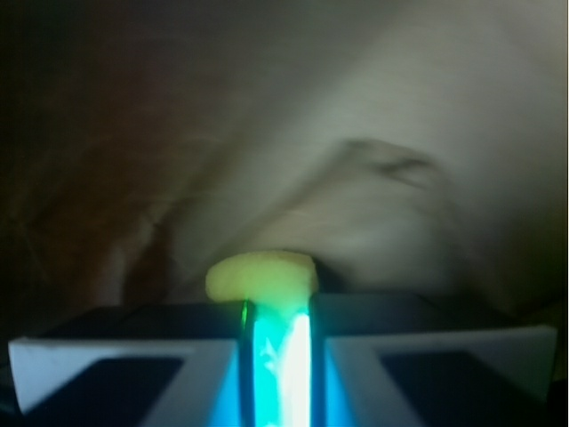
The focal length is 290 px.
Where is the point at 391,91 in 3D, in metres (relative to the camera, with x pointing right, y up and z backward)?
(0.025, 0.026, -0.058)

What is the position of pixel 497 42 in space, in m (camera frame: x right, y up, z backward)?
(0.044, 0.034, -0.051)

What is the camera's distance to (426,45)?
0.183 feet

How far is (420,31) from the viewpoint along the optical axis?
0.056 metres

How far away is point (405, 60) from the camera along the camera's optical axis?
57mm

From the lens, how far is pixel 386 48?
5.8cm

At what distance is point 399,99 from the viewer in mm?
58

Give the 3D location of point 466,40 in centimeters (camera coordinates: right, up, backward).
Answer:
(3.8, 3.5, -5.3)

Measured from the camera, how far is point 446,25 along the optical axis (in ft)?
0.179

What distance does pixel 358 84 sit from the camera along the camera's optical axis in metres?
0.061

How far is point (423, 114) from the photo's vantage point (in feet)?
0.184

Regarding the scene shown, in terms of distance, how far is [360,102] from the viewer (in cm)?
6.1
